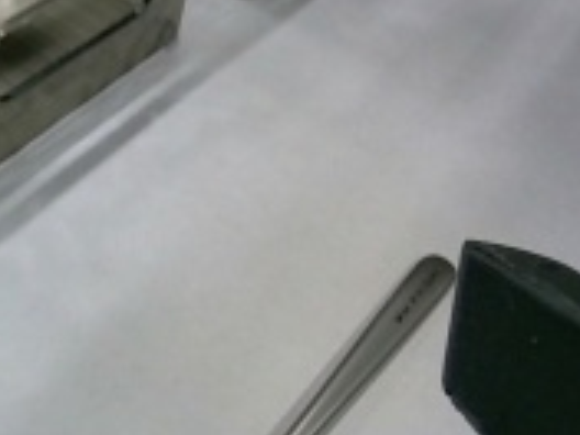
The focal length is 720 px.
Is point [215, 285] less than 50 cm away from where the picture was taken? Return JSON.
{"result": true}
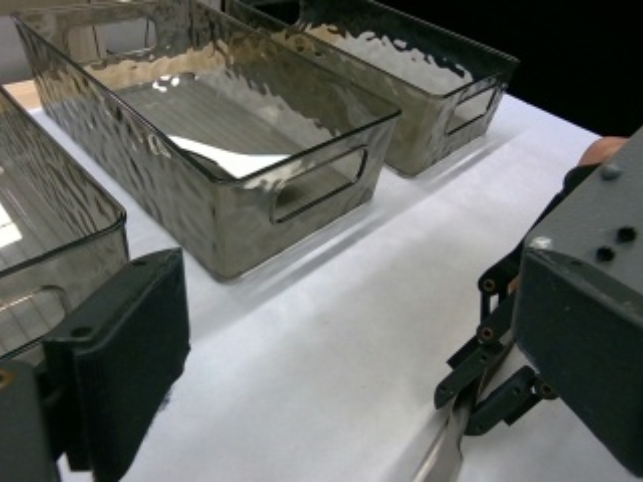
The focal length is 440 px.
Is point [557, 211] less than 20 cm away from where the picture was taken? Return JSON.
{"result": true}
